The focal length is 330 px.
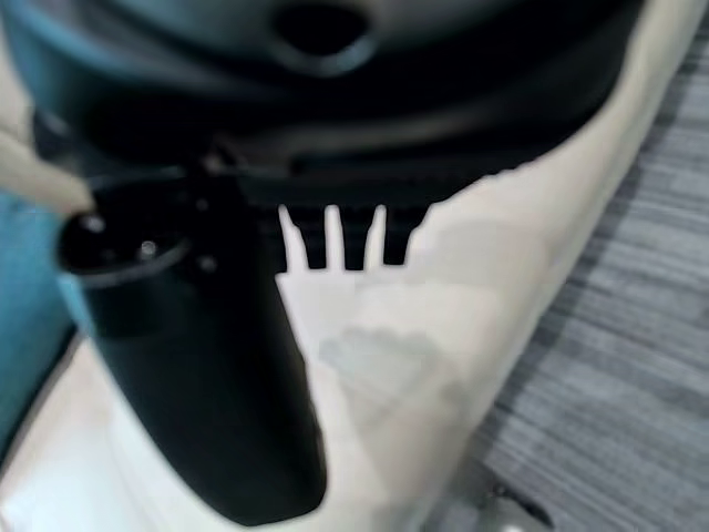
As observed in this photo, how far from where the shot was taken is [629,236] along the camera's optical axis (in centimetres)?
57.6

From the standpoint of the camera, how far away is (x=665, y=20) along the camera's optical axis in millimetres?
337

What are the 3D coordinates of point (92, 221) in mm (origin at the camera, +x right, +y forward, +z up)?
(-49, 63, 10)

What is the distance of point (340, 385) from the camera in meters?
0.28

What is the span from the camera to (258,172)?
6.0cm

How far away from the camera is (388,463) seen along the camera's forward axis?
0.27m

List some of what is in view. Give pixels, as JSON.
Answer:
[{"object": "blue cushion", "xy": [21, 299]}]

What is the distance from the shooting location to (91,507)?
1.224 ft

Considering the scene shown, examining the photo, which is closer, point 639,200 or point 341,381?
point 341,381

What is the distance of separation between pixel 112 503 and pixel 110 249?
44.3 cm

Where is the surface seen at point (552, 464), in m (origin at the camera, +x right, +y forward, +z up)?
(0.306, 0.516, -0.289)

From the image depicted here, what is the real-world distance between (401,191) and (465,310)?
230 mm

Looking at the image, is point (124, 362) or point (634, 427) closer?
point (124, 362)

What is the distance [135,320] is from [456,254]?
0.840 feet

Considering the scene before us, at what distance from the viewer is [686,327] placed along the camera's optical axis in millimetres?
500

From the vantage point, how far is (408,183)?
65mm

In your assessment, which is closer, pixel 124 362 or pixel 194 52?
pixel 194 52

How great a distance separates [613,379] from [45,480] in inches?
32.20
